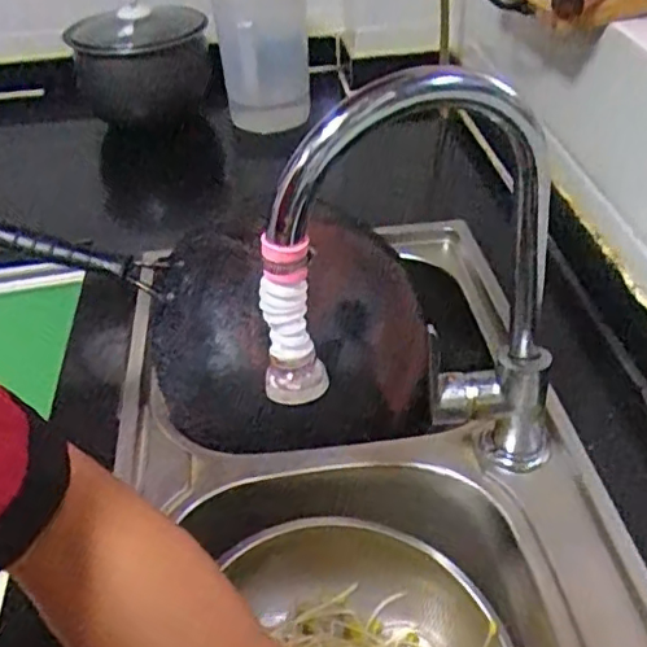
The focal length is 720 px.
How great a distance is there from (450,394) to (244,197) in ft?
2.421

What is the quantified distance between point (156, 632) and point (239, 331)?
0.423 meters

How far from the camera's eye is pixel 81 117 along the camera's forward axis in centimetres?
125.8

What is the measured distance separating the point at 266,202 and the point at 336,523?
70.1 cm

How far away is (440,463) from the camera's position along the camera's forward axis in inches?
25.89

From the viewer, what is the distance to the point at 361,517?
68.0cm

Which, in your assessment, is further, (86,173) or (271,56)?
(86,173)

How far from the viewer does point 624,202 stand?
34.20 inches

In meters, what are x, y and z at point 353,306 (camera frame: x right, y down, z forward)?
(0.031, -0.017, 0.748)

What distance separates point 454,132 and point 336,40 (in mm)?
417

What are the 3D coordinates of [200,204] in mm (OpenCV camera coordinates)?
(-214, -208, 1258)

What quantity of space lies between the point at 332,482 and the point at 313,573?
9.5cm

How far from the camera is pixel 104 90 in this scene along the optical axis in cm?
121.6

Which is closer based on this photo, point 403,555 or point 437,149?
point 403,555

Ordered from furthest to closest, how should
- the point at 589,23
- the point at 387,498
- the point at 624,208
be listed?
the point at 624,208, the point at 589,23, the point at 387,498

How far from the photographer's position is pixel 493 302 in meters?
0.865

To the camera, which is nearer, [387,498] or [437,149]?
[387,498]

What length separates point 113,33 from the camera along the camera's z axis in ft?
3.813

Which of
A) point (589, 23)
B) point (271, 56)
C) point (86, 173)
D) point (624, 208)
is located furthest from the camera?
point (86, 173)

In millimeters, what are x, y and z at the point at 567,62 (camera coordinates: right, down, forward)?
(301, -322, 891)

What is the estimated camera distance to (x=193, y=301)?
0.738 m

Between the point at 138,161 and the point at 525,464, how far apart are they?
88.7 centimetres

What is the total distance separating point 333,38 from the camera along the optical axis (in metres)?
1.447
